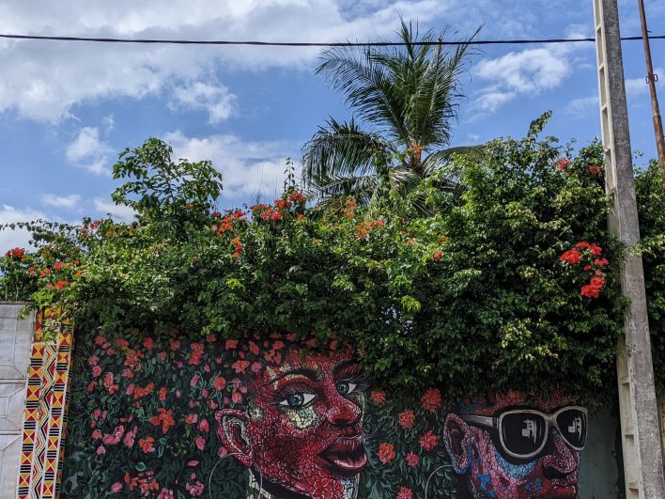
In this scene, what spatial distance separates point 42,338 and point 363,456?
3.72 meters

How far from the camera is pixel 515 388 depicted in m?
7.33

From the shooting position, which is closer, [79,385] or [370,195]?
[79,385]

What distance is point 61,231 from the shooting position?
341 inches

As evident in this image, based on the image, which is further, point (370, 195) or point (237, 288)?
point (370, 195)

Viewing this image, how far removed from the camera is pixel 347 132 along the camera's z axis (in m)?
13.8

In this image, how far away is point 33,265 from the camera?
301 inches

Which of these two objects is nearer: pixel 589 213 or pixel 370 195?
pixel 589 213

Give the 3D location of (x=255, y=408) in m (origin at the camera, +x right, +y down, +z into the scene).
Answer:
(-0.85, 1.75, 7.42)

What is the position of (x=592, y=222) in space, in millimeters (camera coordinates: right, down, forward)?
(2693, -282, 6813)

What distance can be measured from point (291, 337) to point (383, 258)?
1.36 m

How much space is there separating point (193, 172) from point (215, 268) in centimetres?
182

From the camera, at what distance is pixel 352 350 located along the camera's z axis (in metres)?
7.49

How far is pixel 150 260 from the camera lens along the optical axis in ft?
24.6

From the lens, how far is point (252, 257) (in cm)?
732

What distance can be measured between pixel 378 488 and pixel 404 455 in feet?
1.48

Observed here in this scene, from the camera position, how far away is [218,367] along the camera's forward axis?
24.7ft

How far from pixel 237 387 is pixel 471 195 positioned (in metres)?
3.34

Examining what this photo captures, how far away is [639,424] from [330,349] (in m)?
3.27

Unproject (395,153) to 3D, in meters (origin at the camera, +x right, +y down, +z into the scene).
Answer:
(1.27, -1.92, 13.27)

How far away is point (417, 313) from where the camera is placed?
7102 millimetres
